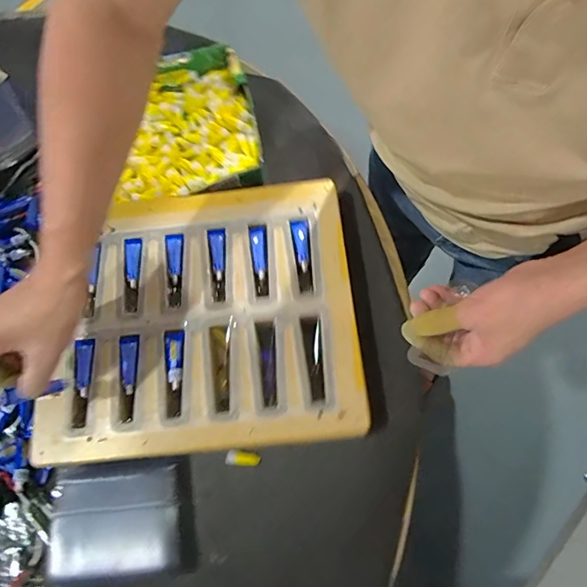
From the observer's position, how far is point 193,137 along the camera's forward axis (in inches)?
23.78

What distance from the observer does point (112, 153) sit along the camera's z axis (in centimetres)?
36.6

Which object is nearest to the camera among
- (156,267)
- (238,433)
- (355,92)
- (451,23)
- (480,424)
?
(451,23)

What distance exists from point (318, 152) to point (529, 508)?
1.00 m

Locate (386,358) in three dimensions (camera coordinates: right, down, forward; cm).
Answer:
(10.5, 7.3, 49.7)

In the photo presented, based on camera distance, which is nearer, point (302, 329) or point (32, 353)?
point (32, 353)

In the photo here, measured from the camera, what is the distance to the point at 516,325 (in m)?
0.35

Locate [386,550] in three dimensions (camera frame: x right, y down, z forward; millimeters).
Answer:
(90, 249, 426)

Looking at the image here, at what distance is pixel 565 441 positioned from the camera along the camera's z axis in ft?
3.63

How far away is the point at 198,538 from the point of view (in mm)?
435

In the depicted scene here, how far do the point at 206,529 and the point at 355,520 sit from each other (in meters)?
0.15

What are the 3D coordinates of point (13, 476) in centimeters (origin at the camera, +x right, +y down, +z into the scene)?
(-28.2, 18.4, 44.6)

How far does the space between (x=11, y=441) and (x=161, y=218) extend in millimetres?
292

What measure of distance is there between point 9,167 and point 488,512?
122.1 centimetres

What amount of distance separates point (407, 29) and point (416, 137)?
3.61 inches

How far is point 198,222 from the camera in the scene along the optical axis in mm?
523

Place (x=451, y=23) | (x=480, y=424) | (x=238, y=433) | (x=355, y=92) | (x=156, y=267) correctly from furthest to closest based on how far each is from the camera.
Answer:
(x=480, y=424), (x=156, y=267), (x=238, y=433), (x=355, y=92), (x=451, y=23)

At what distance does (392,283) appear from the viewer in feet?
1.76

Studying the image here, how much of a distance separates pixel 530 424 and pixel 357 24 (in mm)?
1187

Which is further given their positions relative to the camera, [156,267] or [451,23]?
[156,267]

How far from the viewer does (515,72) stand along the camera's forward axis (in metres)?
0.23

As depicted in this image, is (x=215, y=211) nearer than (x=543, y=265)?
No

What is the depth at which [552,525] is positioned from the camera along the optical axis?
1006mm
